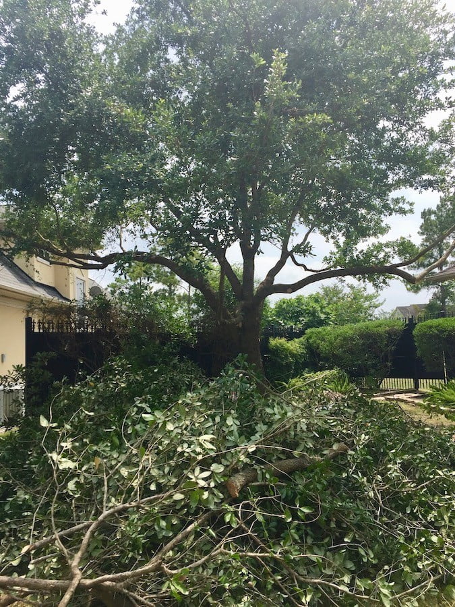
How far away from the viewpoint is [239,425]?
3793 mm

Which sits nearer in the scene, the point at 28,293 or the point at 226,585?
the point at 226,585

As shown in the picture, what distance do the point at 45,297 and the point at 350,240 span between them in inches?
336

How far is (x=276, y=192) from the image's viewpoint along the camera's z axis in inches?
285

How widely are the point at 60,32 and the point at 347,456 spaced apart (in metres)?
7.66

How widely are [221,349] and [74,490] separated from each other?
21.2ft

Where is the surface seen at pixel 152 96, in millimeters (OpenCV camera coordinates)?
(-1430, -3926, 8633)

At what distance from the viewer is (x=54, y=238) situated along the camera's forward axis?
9484mm

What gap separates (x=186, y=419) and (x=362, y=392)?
12.3 feet

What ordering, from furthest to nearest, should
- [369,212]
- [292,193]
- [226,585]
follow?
[369,212] > [292,193] > [226,585]

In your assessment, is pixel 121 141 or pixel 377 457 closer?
pixel 377 457

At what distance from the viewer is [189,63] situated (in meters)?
7.93

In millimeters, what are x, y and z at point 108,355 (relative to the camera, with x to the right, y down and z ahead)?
(-2337, 1029, 8977)

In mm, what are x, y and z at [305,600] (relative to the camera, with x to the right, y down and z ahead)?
(486, 1860, 2855)

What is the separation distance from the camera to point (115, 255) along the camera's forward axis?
8398mm

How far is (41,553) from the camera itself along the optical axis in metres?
3.27

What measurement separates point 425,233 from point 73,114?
2358cm

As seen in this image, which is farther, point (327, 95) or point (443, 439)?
point (327, 95)

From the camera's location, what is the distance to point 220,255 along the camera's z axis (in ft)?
24.8

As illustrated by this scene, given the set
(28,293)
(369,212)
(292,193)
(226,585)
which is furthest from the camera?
(28,293)

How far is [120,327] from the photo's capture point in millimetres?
9016

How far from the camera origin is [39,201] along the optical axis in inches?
321

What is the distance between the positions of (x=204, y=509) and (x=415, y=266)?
77.0 feet
